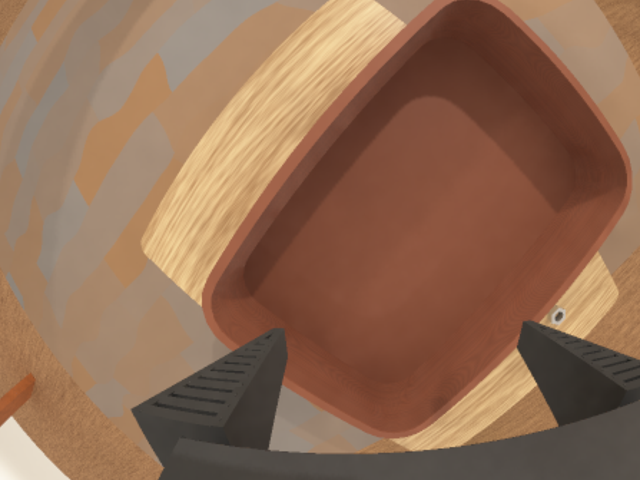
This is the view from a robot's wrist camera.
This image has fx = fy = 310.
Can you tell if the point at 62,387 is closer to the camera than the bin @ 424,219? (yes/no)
No.
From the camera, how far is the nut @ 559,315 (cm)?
Maybe 22.1 centimeters.
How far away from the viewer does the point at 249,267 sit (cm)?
Depth: 24.3 centimeters.
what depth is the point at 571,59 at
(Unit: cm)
I'd say 17.6 centimeters.
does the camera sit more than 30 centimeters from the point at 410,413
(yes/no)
No.
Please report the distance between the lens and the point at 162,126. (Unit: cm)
Its depth is about 23.2 centimeters.
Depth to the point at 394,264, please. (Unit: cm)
Approximately 23.0 centimeters.
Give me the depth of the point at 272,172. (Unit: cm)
The point at 272,172 sits about 22.9 centimeters away.
